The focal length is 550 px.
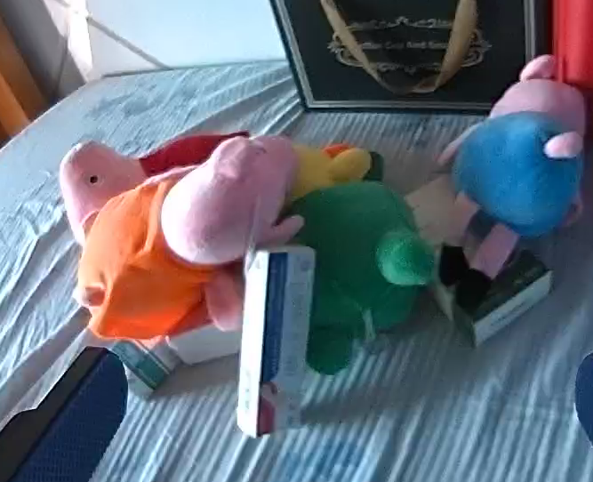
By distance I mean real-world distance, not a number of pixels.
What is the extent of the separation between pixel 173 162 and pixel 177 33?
377 millimetres

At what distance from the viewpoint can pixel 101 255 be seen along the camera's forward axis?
1.282 ft

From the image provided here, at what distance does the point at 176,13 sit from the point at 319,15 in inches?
12.54

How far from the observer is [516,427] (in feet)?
1.130

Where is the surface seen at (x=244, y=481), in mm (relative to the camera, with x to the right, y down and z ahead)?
(-42, 178, 378)

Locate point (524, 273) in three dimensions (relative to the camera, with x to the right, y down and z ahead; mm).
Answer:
(168, 26, 381)

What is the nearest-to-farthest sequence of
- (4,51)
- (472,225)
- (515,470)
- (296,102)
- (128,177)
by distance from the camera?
(515,470)
(472,225)
(128,177)
(296,102)
(4,51)

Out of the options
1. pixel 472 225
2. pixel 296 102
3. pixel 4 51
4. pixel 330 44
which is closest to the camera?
pixel 472 225

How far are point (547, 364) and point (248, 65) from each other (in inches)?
22.77

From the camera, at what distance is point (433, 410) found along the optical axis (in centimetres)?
37.4

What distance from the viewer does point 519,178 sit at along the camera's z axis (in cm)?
34.0

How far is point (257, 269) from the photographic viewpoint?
357mm

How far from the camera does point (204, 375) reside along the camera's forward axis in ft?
1.471

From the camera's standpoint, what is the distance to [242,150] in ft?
1.148

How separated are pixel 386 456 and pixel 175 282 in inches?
7.64

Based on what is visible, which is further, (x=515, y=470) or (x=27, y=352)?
(x=27, y=352)

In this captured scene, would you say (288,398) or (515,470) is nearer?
(515,470)

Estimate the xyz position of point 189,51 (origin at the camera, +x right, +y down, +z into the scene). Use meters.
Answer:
(-0.169, -0.288, 0.798)

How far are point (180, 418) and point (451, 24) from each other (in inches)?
16.95

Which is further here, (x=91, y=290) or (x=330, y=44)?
(x=330, y=44)

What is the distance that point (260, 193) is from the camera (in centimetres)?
35.5

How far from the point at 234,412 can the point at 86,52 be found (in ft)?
2.355

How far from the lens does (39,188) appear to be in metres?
0.709
